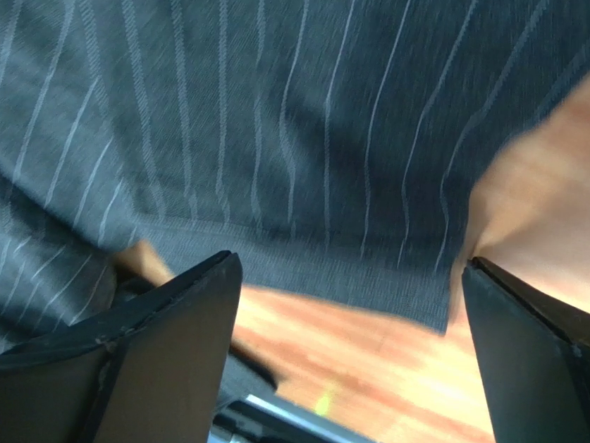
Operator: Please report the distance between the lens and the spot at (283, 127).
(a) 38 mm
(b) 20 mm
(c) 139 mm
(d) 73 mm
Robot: (c)
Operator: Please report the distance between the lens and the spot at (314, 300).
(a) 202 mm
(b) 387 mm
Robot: (a)
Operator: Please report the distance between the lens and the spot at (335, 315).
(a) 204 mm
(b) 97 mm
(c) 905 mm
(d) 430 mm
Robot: (a)
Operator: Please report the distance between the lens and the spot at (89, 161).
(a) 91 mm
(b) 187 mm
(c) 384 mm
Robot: (b)
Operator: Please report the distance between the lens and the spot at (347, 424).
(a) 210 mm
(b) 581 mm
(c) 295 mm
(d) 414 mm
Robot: (c)
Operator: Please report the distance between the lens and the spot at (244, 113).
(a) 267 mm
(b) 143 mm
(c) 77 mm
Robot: (b)
